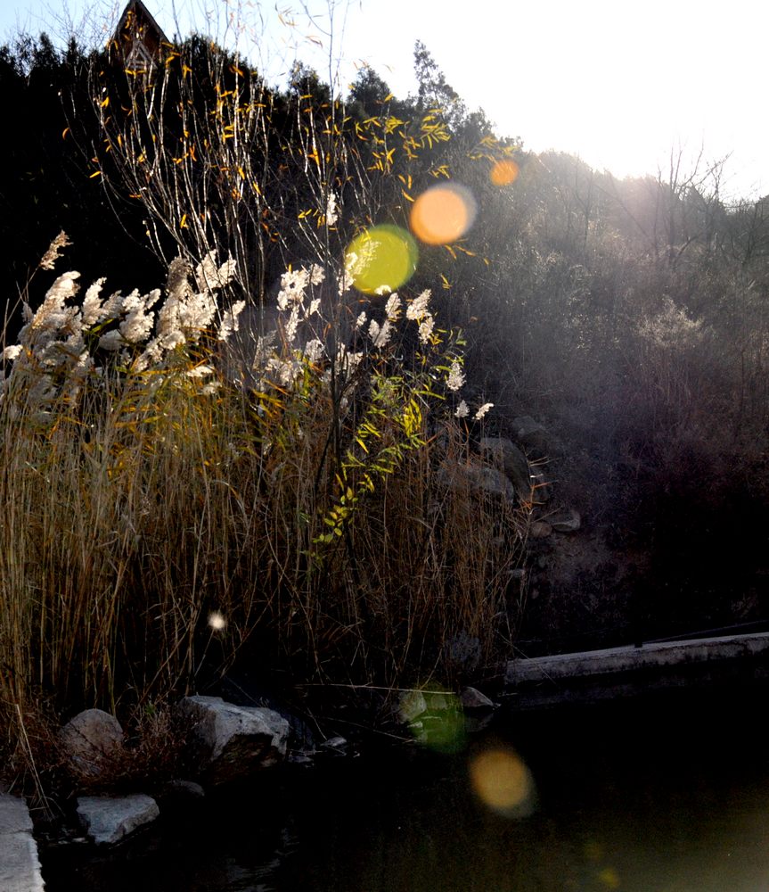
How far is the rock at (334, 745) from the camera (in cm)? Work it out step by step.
Edge pixels: (320, 746), (348, 746)
Physical size ≈ 12.4 cm
Size in the image = 348 − 320 = 28 px
Focal length ≈ 960 px
Depth = focal length × physical size ÷ size in the image = 960 × 12.4 ÷ 28 = 425.1 cm
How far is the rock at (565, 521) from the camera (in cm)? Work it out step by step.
Edge pixels: (549, 520), (581, 520)
Physical size ≈ 24.5 cm
Size in the image = 581 − 549 = 32 px
Depth = focal length × physical size ÷ size in the image = 960 × 24.5 ÷ 32 = 735.0 cm
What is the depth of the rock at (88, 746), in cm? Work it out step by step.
Edge pixels: (115, 717), (69, 764)
Physical size ≈ 23.6 cm
Size in the image = √((115 − 69)² + (764 − 717)²) = 66 px
Depth = focal length × physical size ÷ size in the image = 960 × 23.6 ÷ 66 = 343.3 cm
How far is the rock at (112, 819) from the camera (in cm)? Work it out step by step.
Edge pixels: (78, 816), (159, 813)
Physical size ≈ 28.3 cm
Size in the image = √((159 − 78)² + (816 − 813)²) = 81 px
Depth = focal length × physical size ÷ size in the image = 960 × 28.3 ÷ 81 = 335.4 cm
